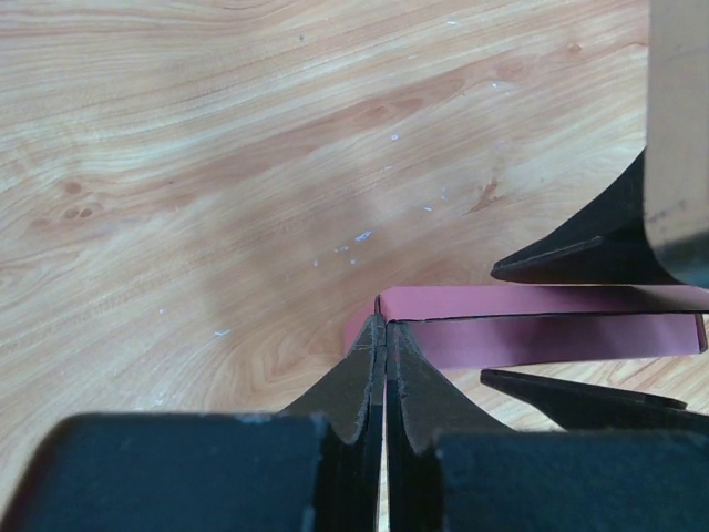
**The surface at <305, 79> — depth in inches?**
9.2

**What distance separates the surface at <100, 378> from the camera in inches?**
8.0

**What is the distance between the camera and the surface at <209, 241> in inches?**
8.6

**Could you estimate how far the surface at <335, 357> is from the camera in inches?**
9.0

